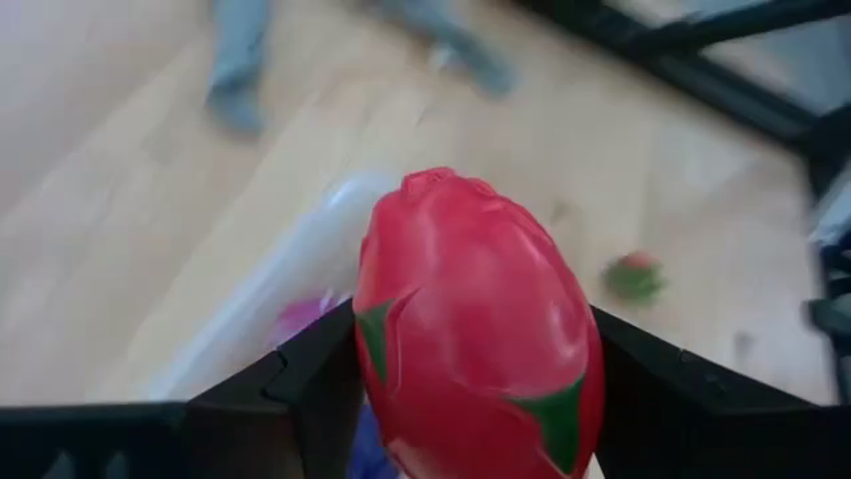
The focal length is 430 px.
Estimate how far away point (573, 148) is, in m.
0.371
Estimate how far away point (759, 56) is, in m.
0.526
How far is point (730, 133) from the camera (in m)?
0.449
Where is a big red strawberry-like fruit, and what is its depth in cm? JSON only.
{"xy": [480, 351], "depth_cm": 7.0}
